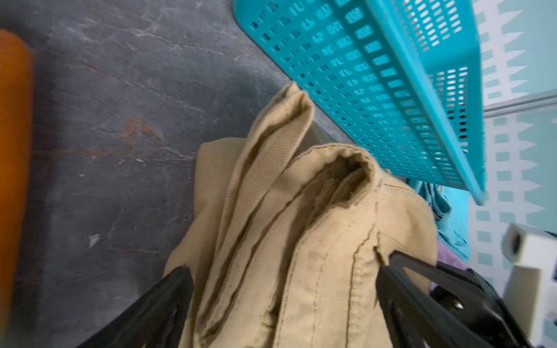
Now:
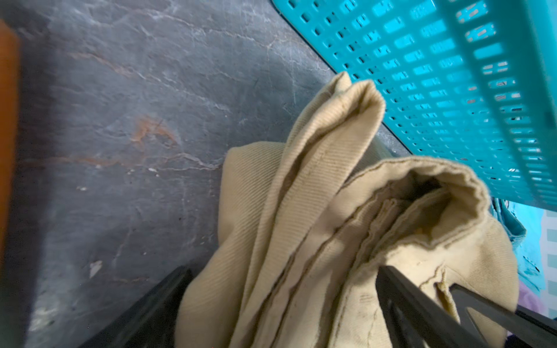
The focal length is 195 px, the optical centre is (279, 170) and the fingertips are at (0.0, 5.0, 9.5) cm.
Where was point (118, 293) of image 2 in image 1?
[113, 260]
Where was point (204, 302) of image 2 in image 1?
[186, 258]
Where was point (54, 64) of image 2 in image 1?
[54, 73]
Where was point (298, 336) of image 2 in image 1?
[258, 283]
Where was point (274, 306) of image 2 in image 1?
[238, 257]
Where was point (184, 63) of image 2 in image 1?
[164, 73]
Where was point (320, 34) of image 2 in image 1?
[280, 50]
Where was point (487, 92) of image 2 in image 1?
[396, 99]
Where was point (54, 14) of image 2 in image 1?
[52, 32]
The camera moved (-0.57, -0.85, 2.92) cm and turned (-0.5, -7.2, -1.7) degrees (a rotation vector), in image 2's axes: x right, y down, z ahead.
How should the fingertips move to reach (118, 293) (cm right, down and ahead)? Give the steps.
Same point in image 1: (113, 260)
Lens distortion: small
Corrected for the turn = (113, 260) rotated by (0.5, 7.2, 1.7) degrees = (150, 246)
Disparity in y = 246 - 293 = -47 px
Pixels from centre = 246 - 170 = 76 px
Depth = (focal length * move down - pixels from centre * move ahead) / disparity = (195 * (-0.85) - 76 * 2.92) / (-47) = (-165.75 - 221.92) / (-47) = -387.67 / (-47) = 8.2 cm
Right of the camera: about -6.8 cm
Down from the camera: about 4.9 cm
Offset = (right, down, depth) - fingertips = (-6.8, 4.9, 8.2) - (0.0, 5.0, 9.5) = (-6.8, -0.1, -1.3) cm
Between the fingers? no
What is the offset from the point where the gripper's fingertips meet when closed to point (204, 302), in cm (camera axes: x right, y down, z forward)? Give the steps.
Same point in image 1: (186, 258)
Lens distortion: small
Corrected for the turn = (186, 258) rotated by (0.5, 7.2, 1.7) degrees = (212, 249)
Disparity in y = 249 - 302 = -53 px
Pixels from centre = 249 - 170 = 79 px
Depth = (focal length * move down - pixels from centre * move ahead) / disparity = (195 * (-0.85) - 79 * 2.92) / (-53) = (-165.75 - 230.68) / (-53) = -396.43 / (-53) = 7.5 cm
Right of the camera: about -2.9 cm
Down from the camera: about 4.8 cm
Offset = (right, down, depth) - fingertips = (-2.9, 4.8, 7.5) - (0.0, 5.0, 9.5) = (-2.9, -0.2, -2.0) cm
Between the fingers? maybe
